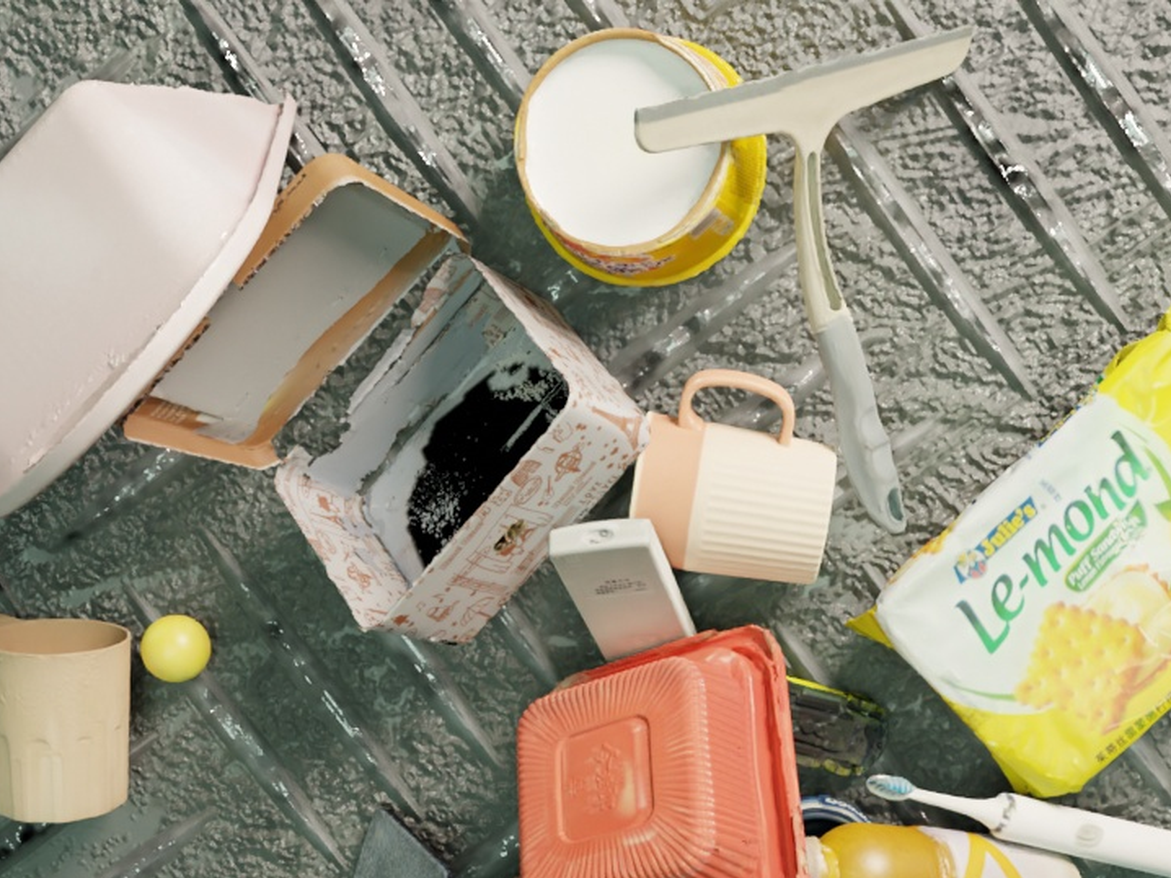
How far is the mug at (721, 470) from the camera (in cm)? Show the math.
Endpoints: (733, 369), (733, 577)
Actual size ≈ 11.4 cm
Apparent size = 577 − 369 = 208 px
Focal length ≈ 1500 px
Distance = focal length × actual size ÷ apparent size = 1500 × 11.4 ÷ 208 = 82.2 cm
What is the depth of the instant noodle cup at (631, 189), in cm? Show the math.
Endpoints: (639, 29), (639, 286)
Actual size ≈ 13.5 cm
Apparent size = 286 − 29 = 257 px
Distance = focal length × actual size ÷ apparent size = 1500 × 13.5 ÷ 257 = 78.8 cm
